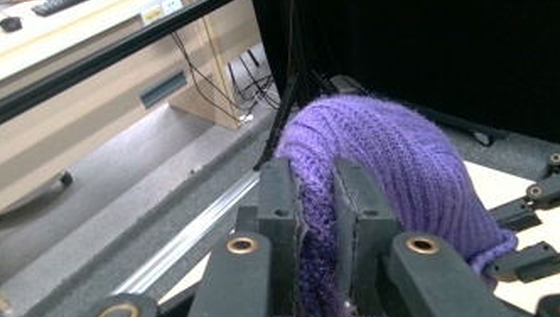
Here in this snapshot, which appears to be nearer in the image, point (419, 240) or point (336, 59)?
point (419, 240)

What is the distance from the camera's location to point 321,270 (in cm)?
9.3

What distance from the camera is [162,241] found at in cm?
133.0

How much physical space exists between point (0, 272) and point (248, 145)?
42.60 inches

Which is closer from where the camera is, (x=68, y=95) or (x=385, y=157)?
(x=385, y=157)

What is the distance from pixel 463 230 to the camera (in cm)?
16.9

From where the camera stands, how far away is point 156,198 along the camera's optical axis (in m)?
1.49

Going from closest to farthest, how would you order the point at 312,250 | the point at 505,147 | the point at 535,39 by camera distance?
the point at 312,250
the point at 535,39
the point at 505,147

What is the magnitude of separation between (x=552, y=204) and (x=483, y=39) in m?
1.19

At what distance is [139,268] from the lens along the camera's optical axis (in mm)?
1256

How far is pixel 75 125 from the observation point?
3.993ft

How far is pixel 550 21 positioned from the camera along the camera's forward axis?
3.440 feet

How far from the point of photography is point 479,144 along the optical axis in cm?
144.0

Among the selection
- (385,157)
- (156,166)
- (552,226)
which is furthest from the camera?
(156,166)

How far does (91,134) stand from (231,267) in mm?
1373

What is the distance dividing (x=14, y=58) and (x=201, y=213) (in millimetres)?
773

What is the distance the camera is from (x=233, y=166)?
1.59m

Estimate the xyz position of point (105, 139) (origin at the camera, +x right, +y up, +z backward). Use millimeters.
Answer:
(-632, 70, -1312)

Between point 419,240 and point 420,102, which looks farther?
point 420,102

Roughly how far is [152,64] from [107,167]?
2.051ft

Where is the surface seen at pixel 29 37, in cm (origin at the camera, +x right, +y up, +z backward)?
(-74.5, 35.9, -107.6)

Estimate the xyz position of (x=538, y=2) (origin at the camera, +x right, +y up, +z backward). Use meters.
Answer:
(0.724, 0.437, -1.040)

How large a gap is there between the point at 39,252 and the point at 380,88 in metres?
1.56
